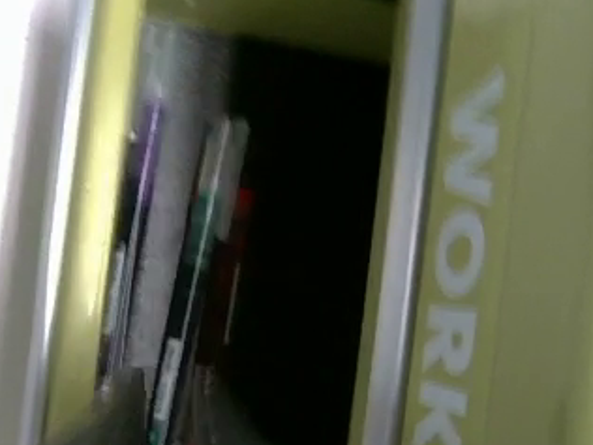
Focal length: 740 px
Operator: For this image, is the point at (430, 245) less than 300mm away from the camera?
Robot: yes
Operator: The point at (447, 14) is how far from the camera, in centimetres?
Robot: 18.0cm.
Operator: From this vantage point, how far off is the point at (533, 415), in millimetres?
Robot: 129mm.
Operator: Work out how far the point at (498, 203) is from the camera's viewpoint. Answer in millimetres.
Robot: About 147mm from the camera.
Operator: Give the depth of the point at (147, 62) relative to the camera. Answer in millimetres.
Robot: The camera is 278mm from the point at (147, 62).
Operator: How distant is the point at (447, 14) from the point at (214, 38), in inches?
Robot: Estimated: 4.9in.
